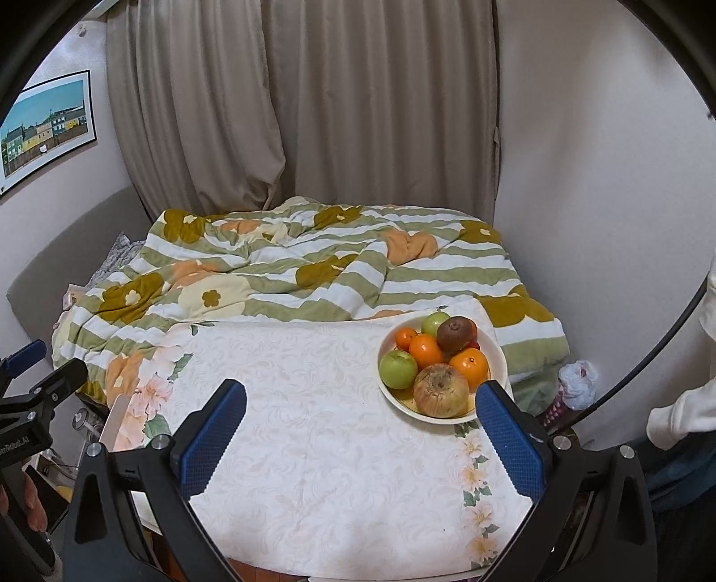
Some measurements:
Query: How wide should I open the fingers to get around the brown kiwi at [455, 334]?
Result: roughly 5.5 cm
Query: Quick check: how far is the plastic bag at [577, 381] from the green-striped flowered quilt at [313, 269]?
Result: roughly 92.6 cm
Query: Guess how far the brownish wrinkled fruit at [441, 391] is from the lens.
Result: roughly 31.1 cm
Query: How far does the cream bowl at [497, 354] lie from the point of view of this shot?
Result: roughly 38.6 cm
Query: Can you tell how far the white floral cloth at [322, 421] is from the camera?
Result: roughly 35.6 cm
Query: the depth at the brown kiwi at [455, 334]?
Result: roughly 35.5 cm
